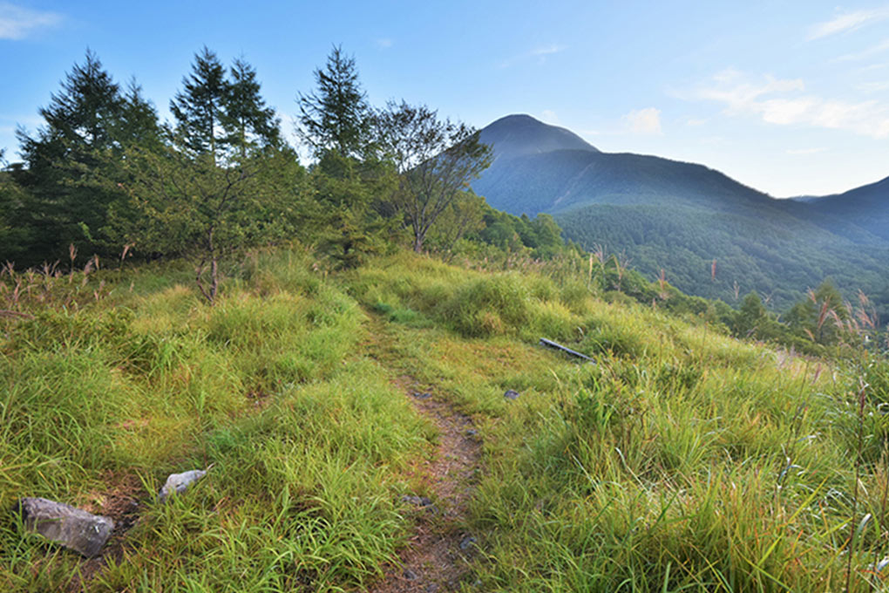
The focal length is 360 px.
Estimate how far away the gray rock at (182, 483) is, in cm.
218.6
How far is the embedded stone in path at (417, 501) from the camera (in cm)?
230.9
